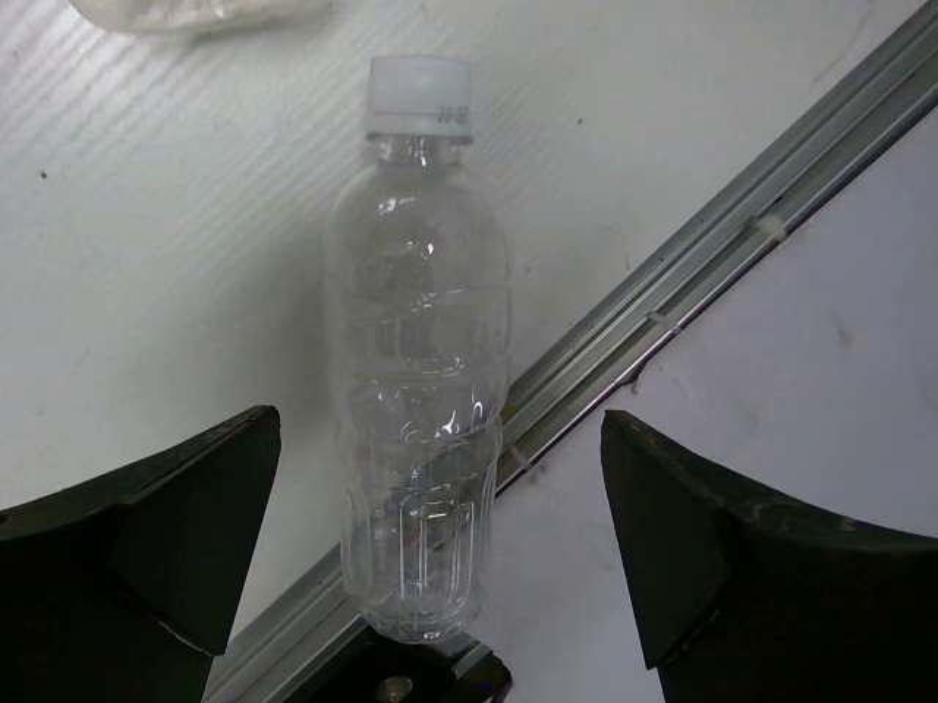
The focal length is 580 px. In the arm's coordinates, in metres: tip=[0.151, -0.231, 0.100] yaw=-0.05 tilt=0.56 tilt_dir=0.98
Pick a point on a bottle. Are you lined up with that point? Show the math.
Bottle: pixel (418, 303)
Spot straight below the gripper: (390, 336)
Gap right in the picture ≈ 0.010 m
Gap up in the picture ≈ 0.012 m
Picture right, in the arm's axes = (cos(yaw), sin(yaw)) = (cos(-0.05), sin(-0.05)) = (0.999, -0.050)
Picture up, in the arm's axes = (-sin(yaw), cos(yaw)) = (0.050, 0.999)
Move = gap right × picture right + gap up × picture up = 0.010 × (0.999, -0.050) + 0.012 × (0.050, 0.999) = (0.011, 0.011) m
New position = tip + move = (0.151, -0.231) + (0.011, 0.011) = (0.162, -0.220) m
Length of the move = √(0.011² + 0.011²) = 0.016 m
Lined up (within 0.02 m)? 0.016 < 0.02, so yes
